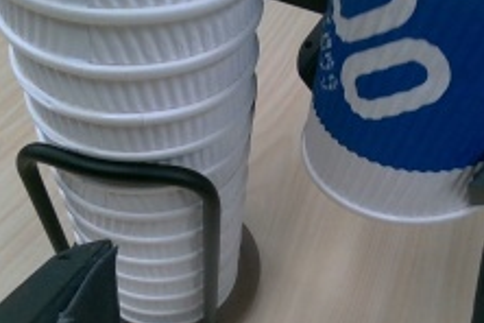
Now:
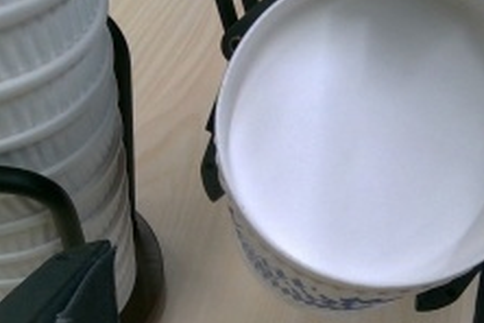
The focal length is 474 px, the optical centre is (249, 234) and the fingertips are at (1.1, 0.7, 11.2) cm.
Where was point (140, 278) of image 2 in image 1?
[241, 274]
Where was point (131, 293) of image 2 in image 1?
[232, 288]
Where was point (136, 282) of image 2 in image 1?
[236, 279]
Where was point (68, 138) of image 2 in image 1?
[222, 146]
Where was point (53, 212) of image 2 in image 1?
[204, 203]
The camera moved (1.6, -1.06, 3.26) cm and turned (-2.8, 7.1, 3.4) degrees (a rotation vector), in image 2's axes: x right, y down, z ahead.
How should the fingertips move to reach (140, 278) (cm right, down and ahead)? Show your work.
In image 1: (241, 274)
Lens distortion: small
Corrected for the turn = (241, 274) rotated by (2.8, -7.1, -3.4) degrees = (184, 253)
Parallax in x = 184 - 140 = 44 px
Pixels from centre = 184 - 249 = -65 px
Depth = (focal length * move right - pixels from centre * move ahead) / parallax = (474 * 1.6 - (-65) * 3.26) / 44 = (758.4 - (-211.9)) / 44 = 970.3 / 44 = 22.1 cm
Right of the camera = (x - centre x) * depth / focal length = (140 - 249) * 22.1 / 474 = -5.1 cm
Down from the camera = (y - centre y) * depth / focal length = (278 - 234) * 22.1 / 474 = 2.1 cm
Offset = (right, down, depth) - fingertips = (-5.1, 2.1, 22.1) - (1.1, 0.7, 11.2) = (-6.2, 1.4, 10.9) cm
Is that point where the fingertips would close? no
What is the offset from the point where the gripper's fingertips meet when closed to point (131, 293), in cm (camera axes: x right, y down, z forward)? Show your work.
In image 1: (232, 288)
Lens distortion: small
Corrected for the turn = (232, 288) rotated by (2.8, -7.1, -3.4) degrees = (175, 268)
Parallax in x = 175 - 131 = 44 px
Pixels from centre = 175 - 249 = -74 px
Depth = (focal length * move right - pixels from centre * move ahead) / parallax = (474 * 1.6 - (-74) * 3.26) / 44 = (758.4 - (-241.24)) / 44 = 999.64 / 44 = 22.7 cm
Right of the camera = (x - centre x) * depth / focal length = (131 - 249) * 22.7 / 474 = -5.7 cm
Down from the camera = (y - centre y) * depth / focal length = (293 - 234) * 22.7 / 474 = 2.8 cm
Offset = (right, down, depth) - fingertips = (-5.7, 2.8, 22.7) - (1.1, 0.7, 11.2) = (-6.8, 2.1, 11.5) cm
Is that point where the fingertips would close? no
